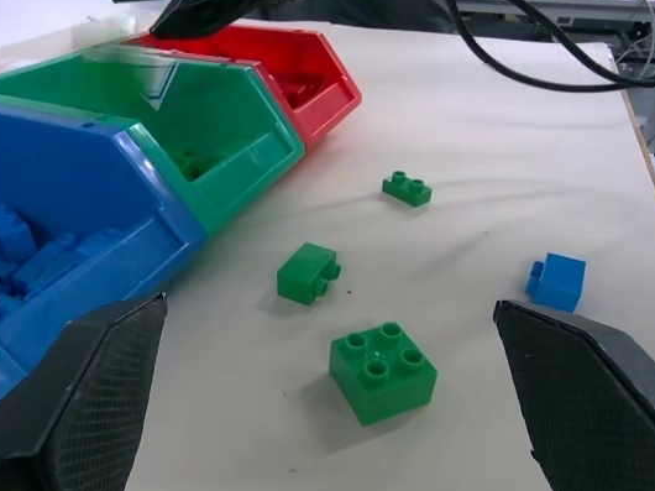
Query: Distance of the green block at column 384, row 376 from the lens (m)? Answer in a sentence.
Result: The depth of the green block at column 384, row 376 is 0.178 metres.
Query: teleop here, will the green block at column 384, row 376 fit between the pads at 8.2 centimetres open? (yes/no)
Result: yes
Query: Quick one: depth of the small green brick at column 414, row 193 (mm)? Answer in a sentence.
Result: The small green brick at column 414, row 193 sits 316 millimetres from the camera.
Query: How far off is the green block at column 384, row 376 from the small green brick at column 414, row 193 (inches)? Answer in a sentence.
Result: The straight-line distance between the small green brick at column 414, row 193 and the green block at column 384, row 376 is 6.7 inches.
